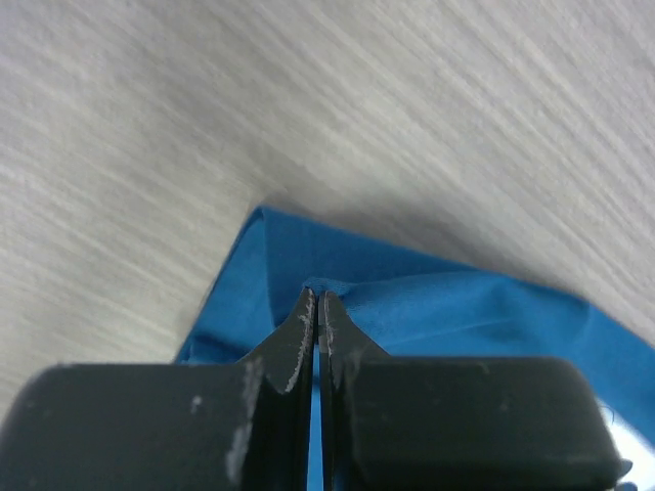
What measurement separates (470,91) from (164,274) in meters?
0.190

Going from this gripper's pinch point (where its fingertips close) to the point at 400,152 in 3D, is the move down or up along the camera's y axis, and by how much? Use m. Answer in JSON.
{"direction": "up", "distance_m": 0.069}

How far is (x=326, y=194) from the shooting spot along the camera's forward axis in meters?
0.216

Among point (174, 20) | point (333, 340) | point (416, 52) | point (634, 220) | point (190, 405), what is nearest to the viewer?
point (190, 405)

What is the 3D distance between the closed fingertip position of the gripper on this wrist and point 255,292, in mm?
86

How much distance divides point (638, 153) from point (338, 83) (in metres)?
0.190

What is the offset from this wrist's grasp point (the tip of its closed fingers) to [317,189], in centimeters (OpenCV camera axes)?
(-0.2, -4.9, 6.5)

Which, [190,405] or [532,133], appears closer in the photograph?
[190,405]

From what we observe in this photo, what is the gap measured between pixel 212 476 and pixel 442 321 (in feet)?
0.763

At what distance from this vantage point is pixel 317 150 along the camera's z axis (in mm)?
207

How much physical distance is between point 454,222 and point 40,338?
240 mm

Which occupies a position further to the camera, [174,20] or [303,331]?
[174,20]

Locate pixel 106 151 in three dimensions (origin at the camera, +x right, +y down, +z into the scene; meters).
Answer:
(-0.105, -0.046, 0.189)

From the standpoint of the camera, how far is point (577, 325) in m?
0.268

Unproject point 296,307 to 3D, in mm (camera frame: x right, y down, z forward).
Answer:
(-10, 18, 121)

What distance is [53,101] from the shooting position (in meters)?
0.178

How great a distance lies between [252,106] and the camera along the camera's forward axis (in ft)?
0.636

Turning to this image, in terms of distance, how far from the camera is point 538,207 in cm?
24.2

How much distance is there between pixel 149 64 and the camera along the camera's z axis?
0.180 metres

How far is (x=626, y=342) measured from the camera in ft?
0.949

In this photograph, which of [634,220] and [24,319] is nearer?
[24,319]

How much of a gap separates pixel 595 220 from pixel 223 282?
0.232 meters

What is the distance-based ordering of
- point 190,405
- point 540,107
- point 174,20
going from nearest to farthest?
point 190,405 → point 174,20 → point 540,107

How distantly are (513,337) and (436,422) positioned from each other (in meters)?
0.260

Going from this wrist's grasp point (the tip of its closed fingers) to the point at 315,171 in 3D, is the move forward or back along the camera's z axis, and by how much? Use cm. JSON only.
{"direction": "forward", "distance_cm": 6.1}

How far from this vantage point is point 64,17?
16.8 cm

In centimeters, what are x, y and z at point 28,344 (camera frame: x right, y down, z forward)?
(-16.3, 5.2, 21.5)
